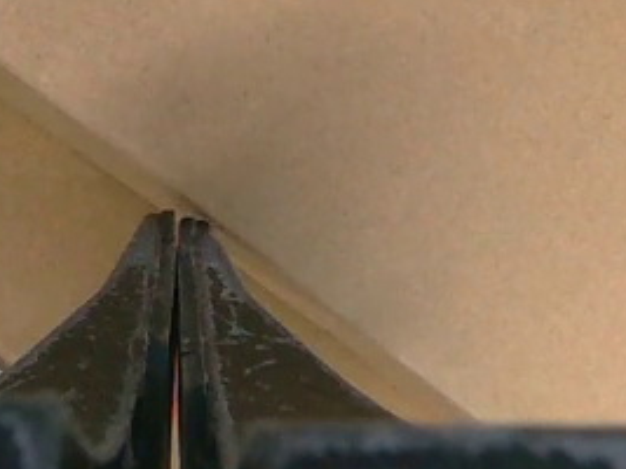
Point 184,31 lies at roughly 130 mm from the camera.
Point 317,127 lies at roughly 143 mm from the camera.
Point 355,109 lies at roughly 145 mm from the camera.
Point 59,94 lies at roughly 124 mm from the camera.
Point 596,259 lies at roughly 172 mm from the camera.
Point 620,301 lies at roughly 177 mm from the camera.
